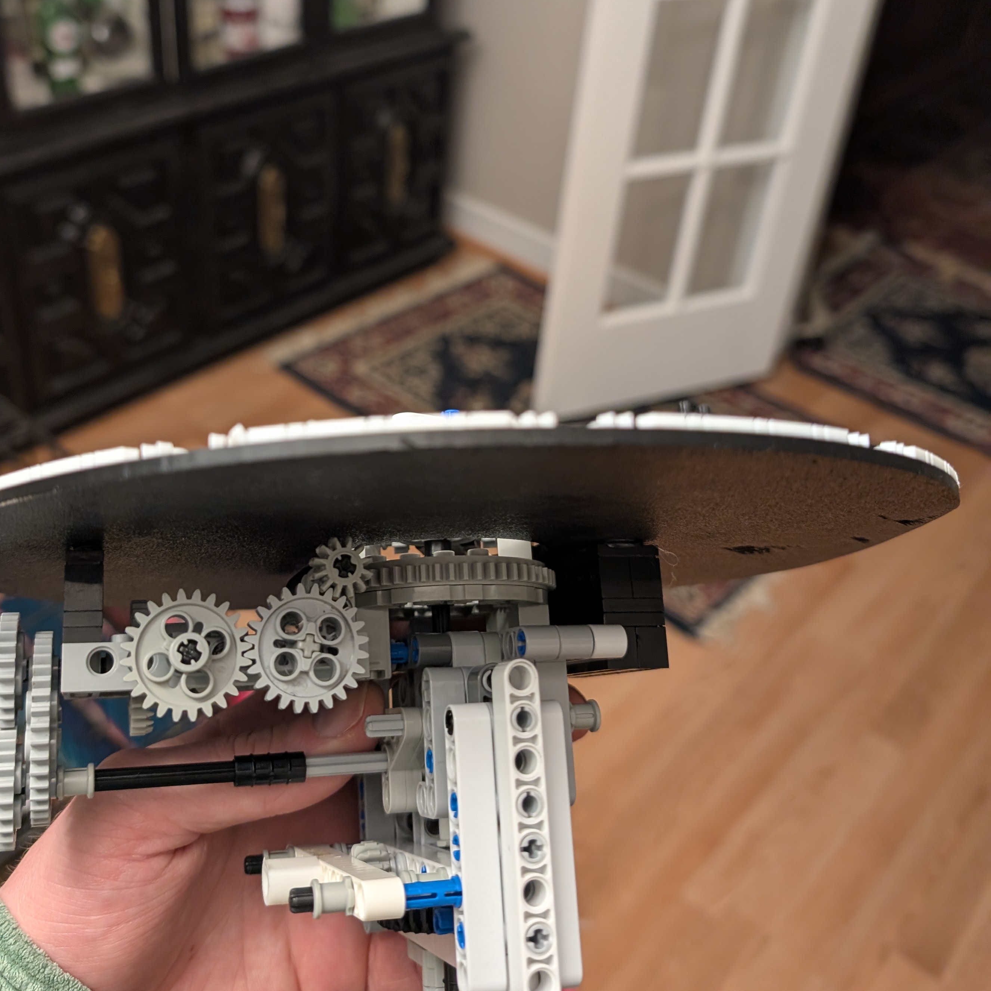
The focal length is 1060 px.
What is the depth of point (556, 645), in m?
0.237
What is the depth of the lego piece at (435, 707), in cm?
23.8
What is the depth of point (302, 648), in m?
0.212
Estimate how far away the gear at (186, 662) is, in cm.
21.0
